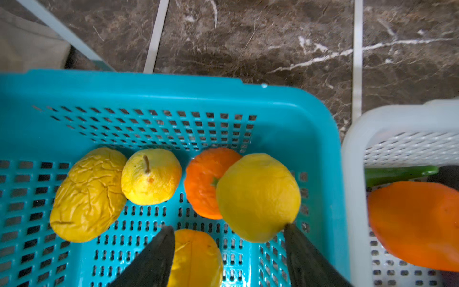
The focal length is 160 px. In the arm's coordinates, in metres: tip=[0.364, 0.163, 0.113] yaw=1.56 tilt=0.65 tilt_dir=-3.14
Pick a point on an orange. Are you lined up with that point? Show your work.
Orange: at (206, 169)
Where the gripper would land, going straight down: (227, 230)
Offset right in the picture ≈ -0.019 m
Offset up in the picture ≈ 0.036 m
Picture right, in the arm's axes = (cos(yaw), sin(yaw)) = (cos(1.56), sin(1.56)) = (0.011, 1.000)
Picture up, in the arm's axes = (-sin(yaw), cos(yaw)) = (-1.000, 0.011)
Move = offset right · picture right + offset up · picture up = -0.019 · (0.011, 1.000) + 0.036 · (-1.000, 0.011) = (-0.036, -0.019) m
Target = tip + move = (0.364, 0.163) + (-0.036, -0.019) = (0.328, 0.144) m
Length of the move = √((-0.036)² + (-0.019)²) = 0.041 m
Lined up (within 0.02 m)? 0.041 ≥ 0.02, so no
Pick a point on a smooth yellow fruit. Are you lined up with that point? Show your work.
Smooth yellow fruit: at (259, 197)
Where the gripper would land, going straight down: (227, 230)
Offset right in the picture ≈ 0.018 m
Offset up in the picture ≈ 0.020 m
Picture right, in the arm's axes = (cos(yaw), sin(yaw)) = (cos(1.56), sin(1.56)) = (0.011, 1.000)
Picture up, in the arm's axes = (-sin(yaw), cos(yaw)) = (-1.000, 0.011)
Move = offset right · picture right + offset up · picture up = 0.018 · (0.011, 1.000) + 0.020 · (-1.000, 0.011) = (-0.020, 0.018) m
Target = tip + move = (0.364, 0.163) + (-0.020, 0.018) = (0.344, 0.181) m
Length of the move = √((-0.020)² + 0.018²) = 0.027 m
Lined up (within 0.02 m)? 0.027 ≥ 0.02, so no
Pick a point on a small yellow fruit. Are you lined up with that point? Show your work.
Small yellow fruit: at (152, 170)
Where the gripper would land, going straight down: (227, 230)
Offset right in the picture ≈ -0.065 m
Offset up in the picture ≈ 0.035 m
Picture right, in the arm's axes = (cos(yaw), sin(yaw)) = (cos(1.56), sin(1.56)) = (0.011, 1.000)
Picture up, in the arm's axes = (-sin(yaw), cos(yaw)) = (-1.000, 0.011)
Move = offset right · picture right + offset up · picture up = -0.065 · (0.011, 1.000) + 0.035 · (-1.000, 0.011) = (-0.036, -0.065) m
Target = tip + move = (0.364, 0.163) + (-0.036, -0.065) = (0.328, 0.098) m
Length of the move = √((-0.036)² + (-0.065)²) = 0.074 m
Lined up (within 0.02 m)? 0.074 ≥ 0.02, so no
